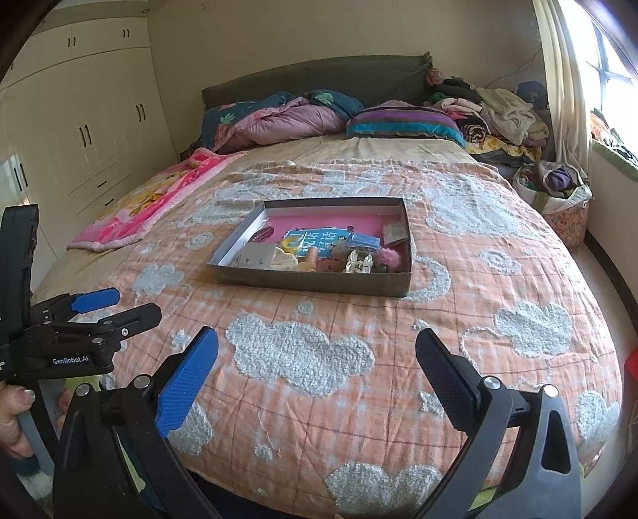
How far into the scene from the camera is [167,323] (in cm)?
31.8

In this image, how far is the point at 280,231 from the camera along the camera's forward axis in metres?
0.479

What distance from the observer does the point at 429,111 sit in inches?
40.28

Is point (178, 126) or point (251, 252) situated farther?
point (178, 126)

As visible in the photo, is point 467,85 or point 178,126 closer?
point 467,85

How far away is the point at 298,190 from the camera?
2.109 ft

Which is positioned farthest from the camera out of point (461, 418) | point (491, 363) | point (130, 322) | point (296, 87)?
point (296, 87)

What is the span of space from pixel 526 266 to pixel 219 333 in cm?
48.3

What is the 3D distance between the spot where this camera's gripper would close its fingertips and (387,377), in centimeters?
14.7

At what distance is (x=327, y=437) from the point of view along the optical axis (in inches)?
7.39

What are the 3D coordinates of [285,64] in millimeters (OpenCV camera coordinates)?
(-295, -1846, 1723)

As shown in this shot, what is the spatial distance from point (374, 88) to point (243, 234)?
1875 millimetres

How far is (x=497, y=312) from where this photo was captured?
25.1 centimetres

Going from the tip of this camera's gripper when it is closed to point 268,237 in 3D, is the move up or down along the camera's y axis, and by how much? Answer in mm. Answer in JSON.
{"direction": "up", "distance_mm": 85}

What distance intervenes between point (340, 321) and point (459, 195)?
0.461m

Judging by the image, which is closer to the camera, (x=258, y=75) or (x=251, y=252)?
(x=251, y=252)

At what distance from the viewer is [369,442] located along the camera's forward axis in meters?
0.177

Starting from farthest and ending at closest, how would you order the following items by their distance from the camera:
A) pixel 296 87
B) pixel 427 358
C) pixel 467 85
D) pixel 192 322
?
pixel 296 87
pixel 467 85
pixel 192 322
pixel 427 358

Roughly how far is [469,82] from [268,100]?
168.8cm

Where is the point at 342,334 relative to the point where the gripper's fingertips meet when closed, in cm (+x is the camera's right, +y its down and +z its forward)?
(2.9, 4.8, 15.1)

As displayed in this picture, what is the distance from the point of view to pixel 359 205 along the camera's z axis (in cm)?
47.8

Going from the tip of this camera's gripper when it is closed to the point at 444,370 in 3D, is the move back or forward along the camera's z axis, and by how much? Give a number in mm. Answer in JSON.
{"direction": "back", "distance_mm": 49}

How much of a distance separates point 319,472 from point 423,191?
0.596 meters

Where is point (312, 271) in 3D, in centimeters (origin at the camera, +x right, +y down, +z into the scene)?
(-0.6, 1.1, 31.1)

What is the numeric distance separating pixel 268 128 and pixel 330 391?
139.6cm

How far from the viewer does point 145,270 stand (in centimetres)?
44.5

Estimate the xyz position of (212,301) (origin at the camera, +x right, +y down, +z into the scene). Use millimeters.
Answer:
(-158, 59, 345)
